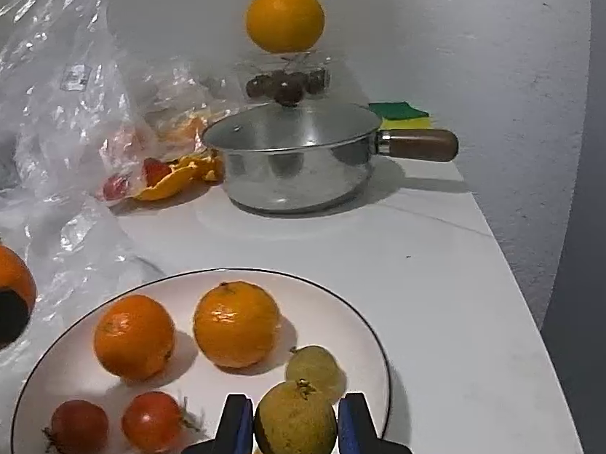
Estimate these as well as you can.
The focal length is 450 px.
Q: If the photo were flipped upside down, which of the brown handle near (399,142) or the small yellow-green round fruit near (294,422) would end up nearer the top edge?
A: The small yellow-green round fruit.
Q: Suppose the brown handle is rotated so it points at the small yellow-green round fruit near (294,422). Does it then point left or right in the camera's view?
A: Left.
Q: Should someone behind the camera, looking the same way, grab the brown handle with their left or right hand to avoid reaching across their body?
A: Right.
Q: If the brown handle and the small yellow-green round fruit near (294,422) swapped places, would the brown handle end up farther from the camera than it is now?
A: No.
